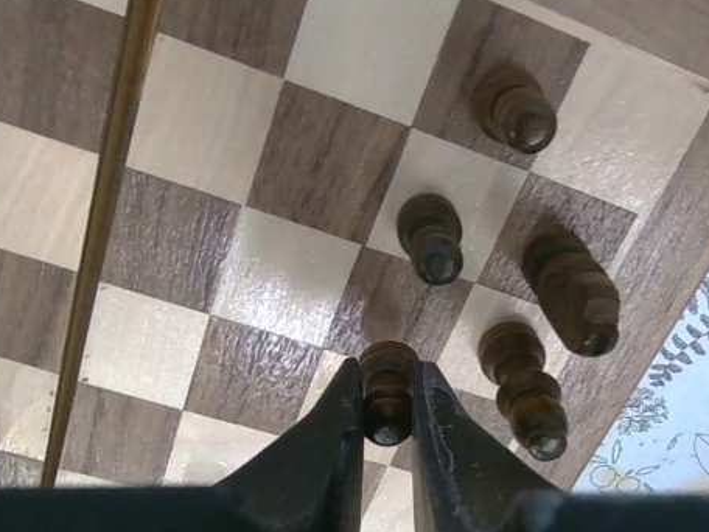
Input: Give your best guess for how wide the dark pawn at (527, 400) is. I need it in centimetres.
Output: I'd put it at 1.4 centimeters.
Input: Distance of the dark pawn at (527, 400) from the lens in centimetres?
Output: The dark pawn at (527, 400) sits about 14.8 centimeters away.
